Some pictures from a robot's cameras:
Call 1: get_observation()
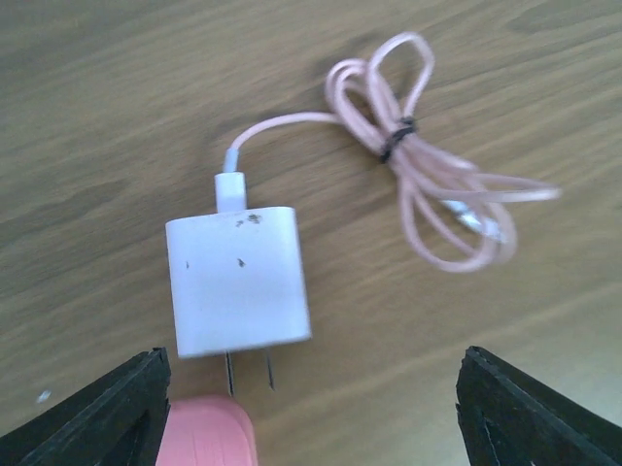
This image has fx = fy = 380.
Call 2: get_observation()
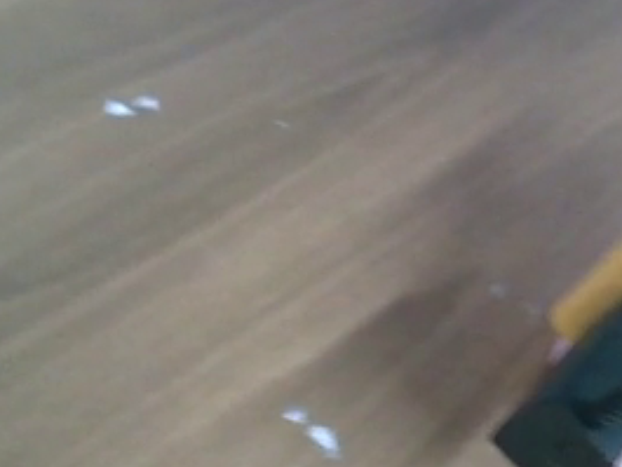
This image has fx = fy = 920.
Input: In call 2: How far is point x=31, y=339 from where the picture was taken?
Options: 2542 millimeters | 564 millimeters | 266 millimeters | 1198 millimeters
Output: 266 millimeters
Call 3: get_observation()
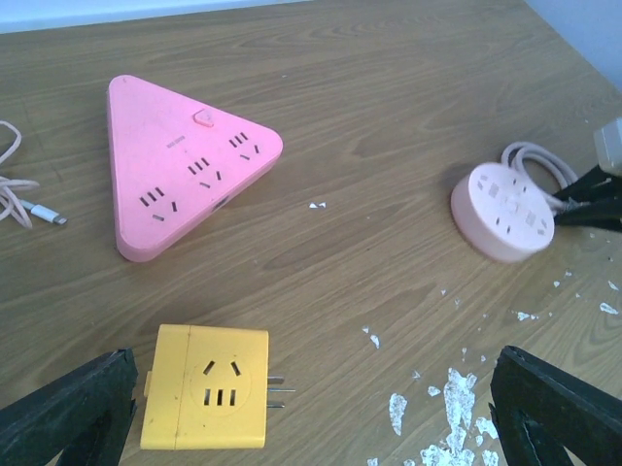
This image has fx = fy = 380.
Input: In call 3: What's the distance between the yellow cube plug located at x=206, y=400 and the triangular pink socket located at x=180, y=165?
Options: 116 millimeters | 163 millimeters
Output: 163 millimeters
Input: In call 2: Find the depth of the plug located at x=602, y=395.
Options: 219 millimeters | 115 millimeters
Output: 219 millimeters
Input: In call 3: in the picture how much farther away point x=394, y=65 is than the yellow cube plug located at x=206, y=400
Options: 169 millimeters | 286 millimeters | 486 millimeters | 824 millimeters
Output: 286 millimeters
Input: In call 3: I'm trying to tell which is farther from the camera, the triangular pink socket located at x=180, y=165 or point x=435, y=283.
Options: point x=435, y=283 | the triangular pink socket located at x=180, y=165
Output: point x=435, y=283
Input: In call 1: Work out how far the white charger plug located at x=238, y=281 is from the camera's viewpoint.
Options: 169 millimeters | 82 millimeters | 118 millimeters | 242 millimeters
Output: 118 millimeters
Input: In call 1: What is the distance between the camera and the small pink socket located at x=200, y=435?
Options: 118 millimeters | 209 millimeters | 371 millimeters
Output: 118 millimeters
